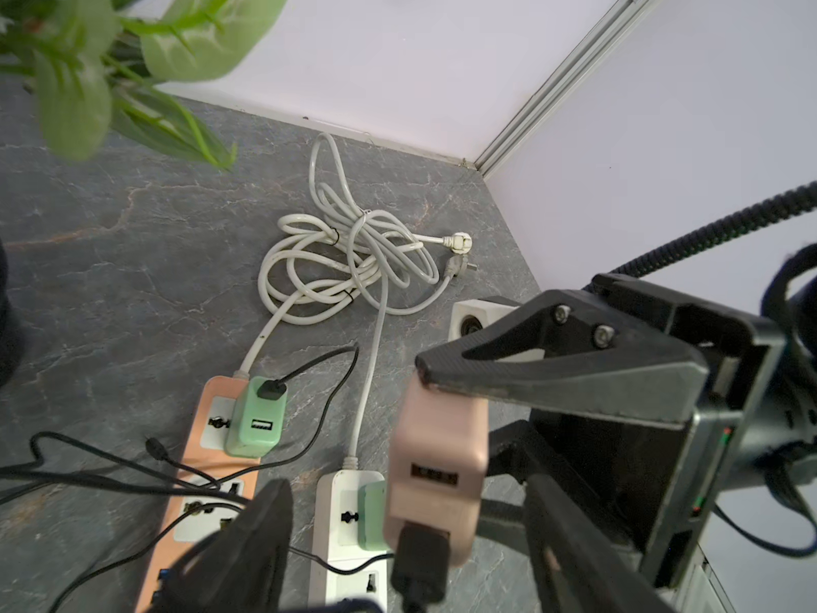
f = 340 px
the white power strip @ (335, 533) L/R = left
the orange power strip @ (206, 456) L/R = left
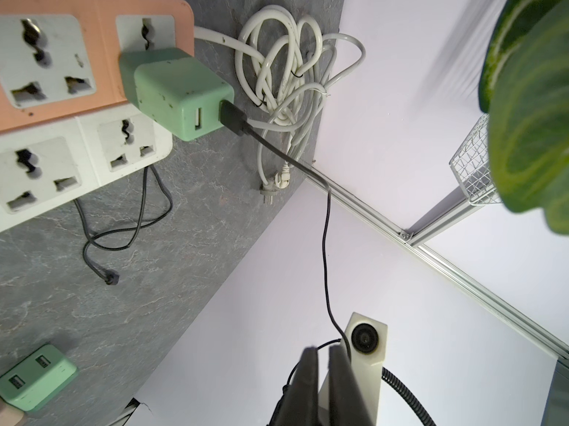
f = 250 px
the scuffed white power strip @ (26, 169) L/R = left
the green charger @ (173, 88) L/R = left
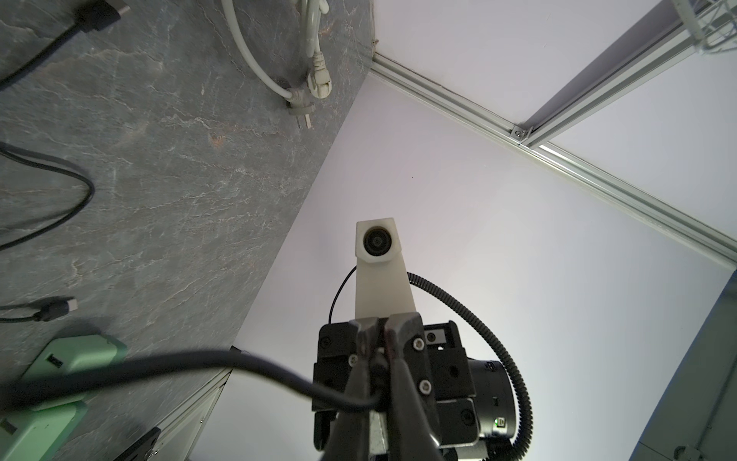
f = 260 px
the mint-green cube-shaped wall adapter @ (73, 354) L/R = left
